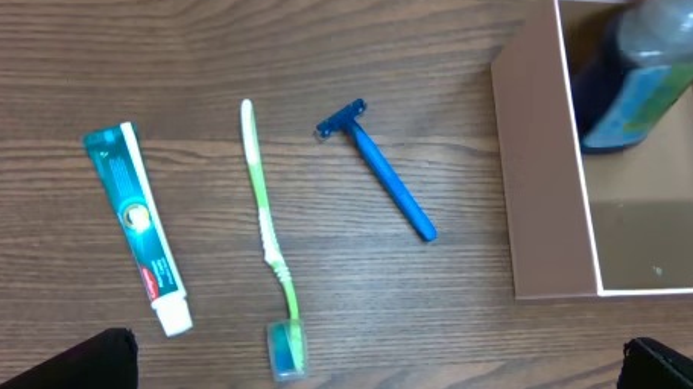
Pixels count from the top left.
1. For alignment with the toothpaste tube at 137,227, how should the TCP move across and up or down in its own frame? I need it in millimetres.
left: 151 millimetres / down: 89 millimetres
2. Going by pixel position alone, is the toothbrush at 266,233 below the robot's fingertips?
no
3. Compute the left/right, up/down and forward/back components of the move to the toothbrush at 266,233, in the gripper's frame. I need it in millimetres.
left: 76 millimetres / down: 104 millimetres / forward: 208 millimetres
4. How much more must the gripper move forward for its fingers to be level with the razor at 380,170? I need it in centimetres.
24 centimetres
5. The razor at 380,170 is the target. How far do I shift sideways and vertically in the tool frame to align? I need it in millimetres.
left: 1 millimetre / down: 74 millimetres
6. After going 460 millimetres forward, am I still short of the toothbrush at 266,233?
no
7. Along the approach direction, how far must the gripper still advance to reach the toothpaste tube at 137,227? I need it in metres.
0.19 metres
